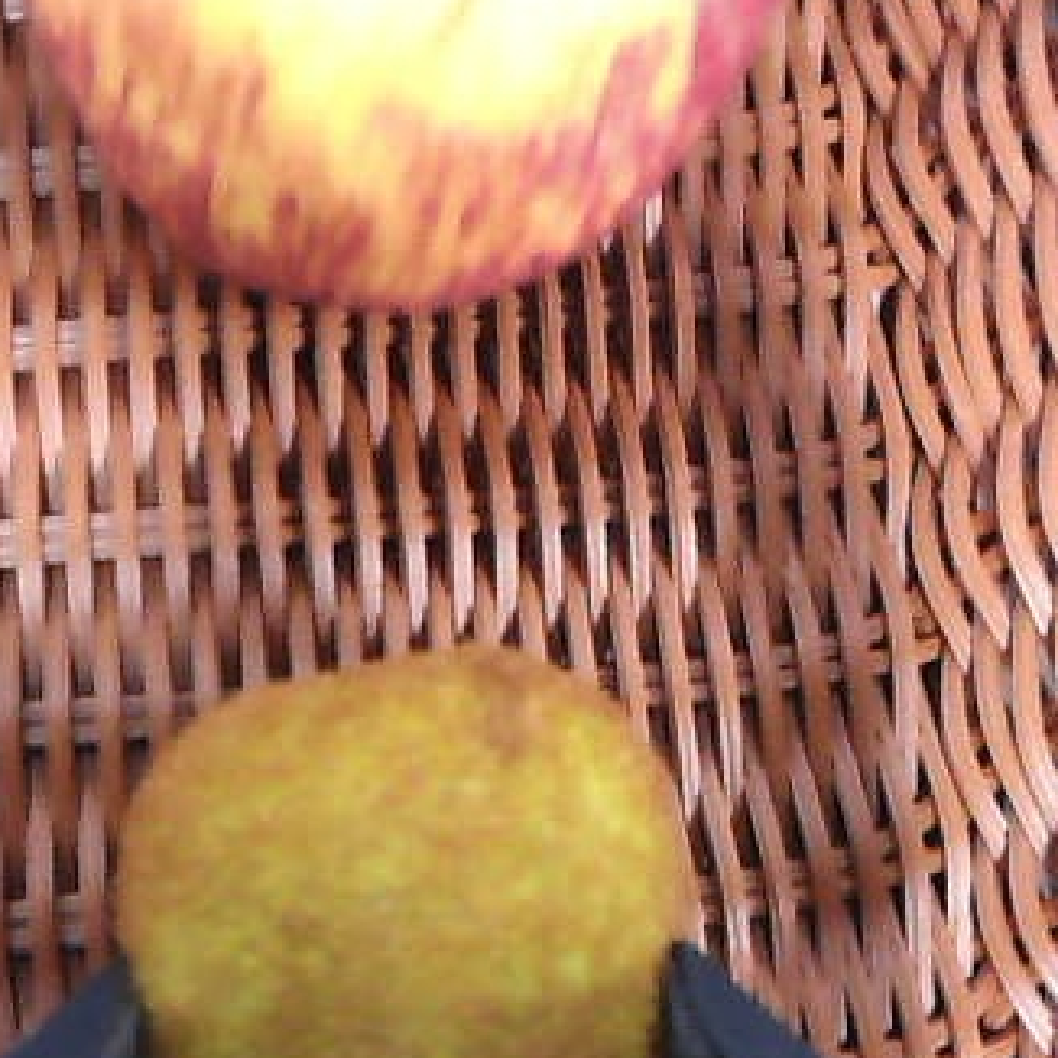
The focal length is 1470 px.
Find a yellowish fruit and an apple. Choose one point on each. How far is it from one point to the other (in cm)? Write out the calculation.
Yellowish fruit: pixel (404, 1010), depth ≈ 10.9 cm
Apple: pixel (404, 56), depth ≈ 11.7 cm
Offset across the image ≈ 7.3 cm
Depth offset = 11.7 - 10.9 = 0.8 cm
Distance = √(offset across the image² + depth offset²) = √(7.3² + 0.8²) = 7.3 cm
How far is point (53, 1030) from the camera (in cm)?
10.7
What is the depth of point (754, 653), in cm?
17.0
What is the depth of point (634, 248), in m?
0.177
